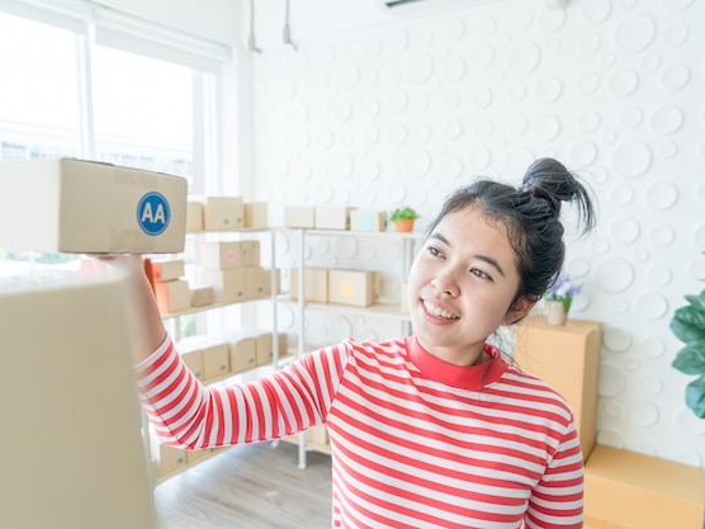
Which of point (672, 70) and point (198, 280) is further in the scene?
point (198, 280)

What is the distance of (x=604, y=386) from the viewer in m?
2.31

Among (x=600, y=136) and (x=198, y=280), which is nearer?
(x=600, y=136)

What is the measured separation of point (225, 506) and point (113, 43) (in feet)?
7.96

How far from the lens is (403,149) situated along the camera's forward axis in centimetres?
277

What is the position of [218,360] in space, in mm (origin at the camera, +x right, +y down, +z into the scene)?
(-740, 532, 2739)

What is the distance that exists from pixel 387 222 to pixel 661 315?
4.46ft

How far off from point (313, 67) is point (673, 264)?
2.18 metres

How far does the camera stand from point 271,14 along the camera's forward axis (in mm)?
3097

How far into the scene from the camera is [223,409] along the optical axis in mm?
806

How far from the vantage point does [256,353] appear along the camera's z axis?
9.79 feet

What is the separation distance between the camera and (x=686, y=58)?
2.07 meters

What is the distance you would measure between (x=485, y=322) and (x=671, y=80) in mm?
1891

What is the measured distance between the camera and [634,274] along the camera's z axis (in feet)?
7.30

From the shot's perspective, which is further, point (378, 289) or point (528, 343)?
point (378, 289)

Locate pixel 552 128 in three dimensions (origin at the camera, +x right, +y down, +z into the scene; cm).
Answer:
(93, -63, 235)

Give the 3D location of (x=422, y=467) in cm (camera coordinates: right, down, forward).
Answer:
(11, 32, 79)

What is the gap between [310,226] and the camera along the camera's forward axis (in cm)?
279

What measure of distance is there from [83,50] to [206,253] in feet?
3.88

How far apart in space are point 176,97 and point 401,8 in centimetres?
147

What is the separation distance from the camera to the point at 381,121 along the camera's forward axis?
2.83 metres
